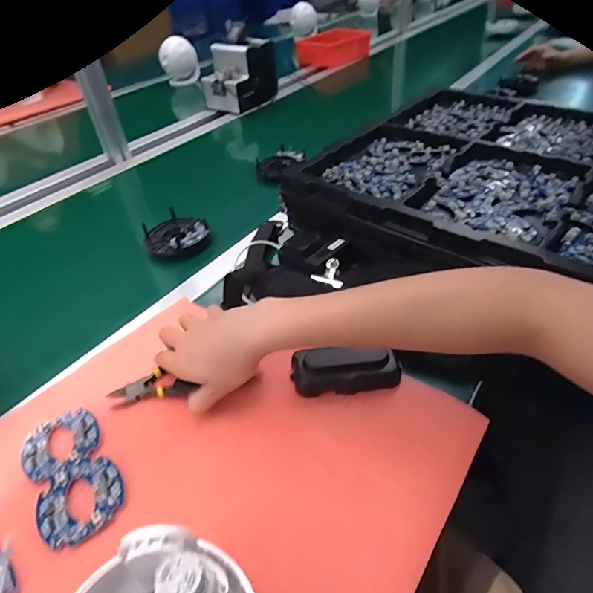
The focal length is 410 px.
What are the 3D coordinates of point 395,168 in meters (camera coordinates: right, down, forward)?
(0.150, -0.194, 0.627)

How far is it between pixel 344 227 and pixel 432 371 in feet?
0.717

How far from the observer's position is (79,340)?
1.028m

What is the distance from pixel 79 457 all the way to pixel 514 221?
524 mm

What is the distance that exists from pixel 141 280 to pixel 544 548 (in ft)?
3.168

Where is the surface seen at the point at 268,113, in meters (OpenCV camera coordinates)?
(-0.076, -0.501, 1.130)

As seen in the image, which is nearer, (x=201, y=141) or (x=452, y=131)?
(x=452, y=131)

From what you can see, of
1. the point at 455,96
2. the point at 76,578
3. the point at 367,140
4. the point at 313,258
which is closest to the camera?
the point at 76,578

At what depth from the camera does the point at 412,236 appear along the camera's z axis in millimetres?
496

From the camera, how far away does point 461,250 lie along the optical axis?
1.512 ft

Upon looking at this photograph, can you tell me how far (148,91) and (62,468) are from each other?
5.220ft

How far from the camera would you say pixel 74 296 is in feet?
3.310

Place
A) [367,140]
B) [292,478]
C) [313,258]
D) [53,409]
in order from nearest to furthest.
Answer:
[292,478], [53,409], [313,258], [367,140]

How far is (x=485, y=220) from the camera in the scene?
0.503 metres

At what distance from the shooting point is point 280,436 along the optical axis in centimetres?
39.1

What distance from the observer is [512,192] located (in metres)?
0.540

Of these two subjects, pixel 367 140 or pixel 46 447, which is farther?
pixel 367 140

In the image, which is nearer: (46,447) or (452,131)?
(46,447)

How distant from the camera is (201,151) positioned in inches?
50.25

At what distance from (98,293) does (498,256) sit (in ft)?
3.045

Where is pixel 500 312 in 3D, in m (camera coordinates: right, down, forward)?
(0.143, 0.011, 0.289)

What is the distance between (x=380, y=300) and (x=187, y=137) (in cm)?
108.2

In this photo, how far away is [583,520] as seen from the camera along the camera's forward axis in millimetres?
455
